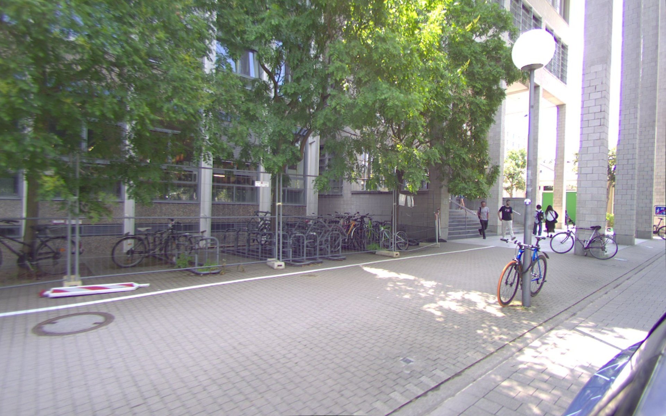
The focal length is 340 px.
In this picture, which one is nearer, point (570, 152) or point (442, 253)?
point (442, 253)

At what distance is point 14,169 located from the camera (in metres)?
3.97

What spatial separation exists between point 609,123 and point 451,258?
260 inches

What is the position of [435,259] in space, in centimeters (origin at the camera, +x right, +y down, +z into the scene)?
(270, 135, 868)

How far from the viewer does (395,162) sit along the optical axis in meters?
7.36

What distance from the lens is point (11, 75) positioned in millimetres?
3794

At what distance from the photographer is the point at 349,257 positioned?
8.96 meters

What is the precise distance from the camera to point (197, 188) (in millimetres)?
14006

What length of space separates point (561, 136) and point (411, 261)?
2339 cm

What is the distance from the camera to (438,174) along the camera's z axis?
1454 centimetres

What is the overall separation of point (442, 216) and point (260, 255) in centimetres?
850

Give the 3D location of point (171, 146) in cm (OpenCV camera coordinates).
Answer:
(-394, -138, 864)

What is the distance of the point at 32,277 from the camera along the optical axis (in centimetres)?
616

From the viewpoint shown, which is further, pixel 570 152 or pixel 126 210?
pixel 570 152

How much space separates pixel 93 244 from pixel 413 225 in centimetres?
1241

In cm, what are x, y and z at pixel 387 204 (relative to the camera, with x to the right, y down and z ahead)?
(284, 0, 1666)

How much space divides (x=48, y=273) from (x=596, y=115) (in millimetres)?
14509

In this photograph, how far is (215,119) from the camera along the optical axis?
6.63 meters

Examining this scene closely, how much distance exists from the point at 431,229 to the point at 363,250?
17.8 feet

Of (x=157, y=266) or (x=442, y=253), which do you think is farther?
(x=442, y=253)

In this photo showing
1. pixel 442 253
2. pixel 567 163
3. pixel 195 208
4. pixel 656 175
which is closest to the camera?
pixel 442 253

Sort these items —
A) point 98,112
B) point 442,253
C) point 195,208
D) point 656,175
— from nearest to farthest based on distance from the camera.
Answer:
point 98,112, point 442,253, point 195,208, point 656,175

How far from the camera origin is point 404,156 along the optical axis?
7544 millimetres
